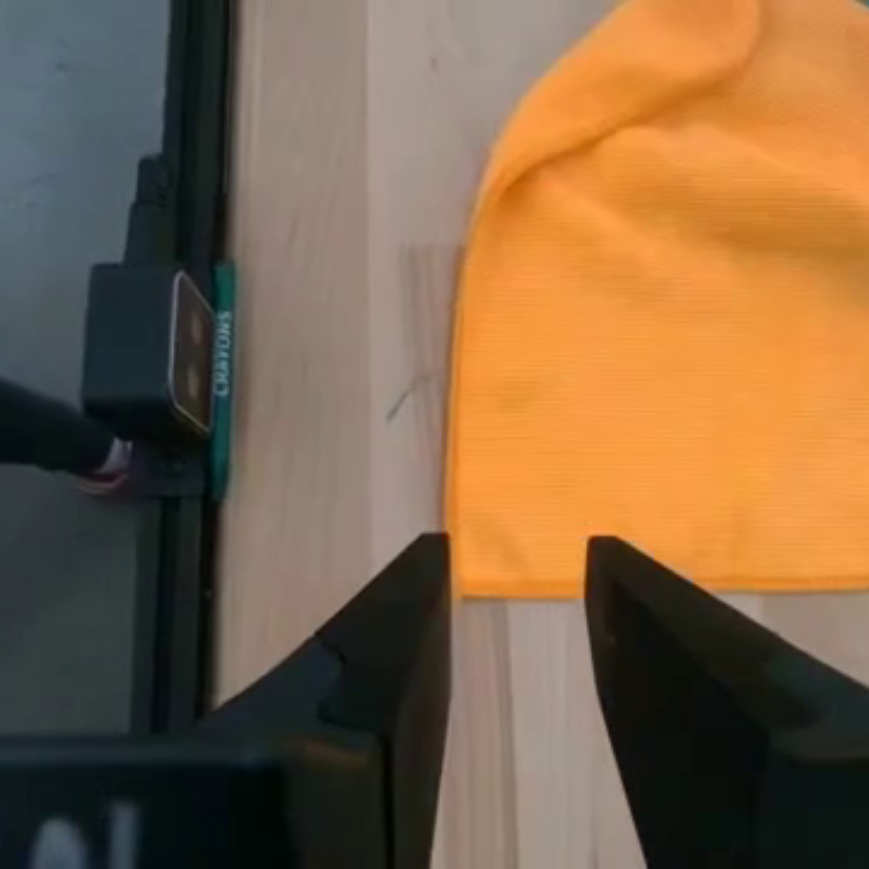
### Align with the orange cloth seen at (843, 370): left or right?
right

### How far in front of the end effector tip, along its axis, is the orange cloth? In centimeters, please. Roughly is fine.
21

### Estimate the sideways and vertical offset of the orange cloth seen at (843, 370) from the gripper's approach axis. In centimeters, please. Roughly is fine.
right: 14 and down: 3

